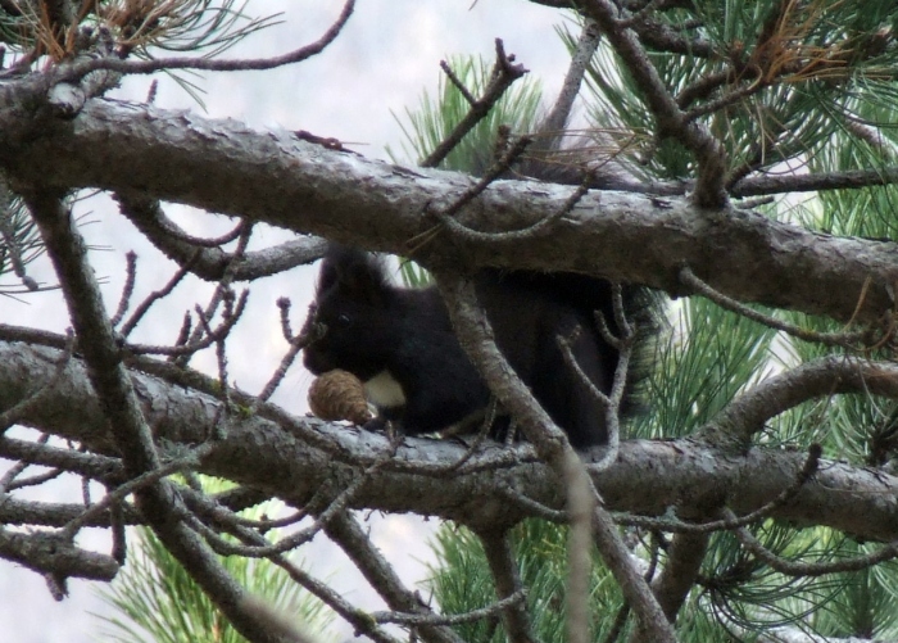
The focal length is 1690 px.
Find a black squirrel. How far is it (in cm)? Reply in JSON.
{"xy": [434, 352], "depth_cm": 124.4}
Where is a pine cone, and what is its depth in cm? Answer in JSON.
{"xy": [339, 398], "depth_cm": 115.0}
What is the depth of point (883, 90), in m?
0.883
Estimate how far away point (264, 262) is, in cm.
104.0
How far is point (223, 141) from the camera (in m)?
0.860
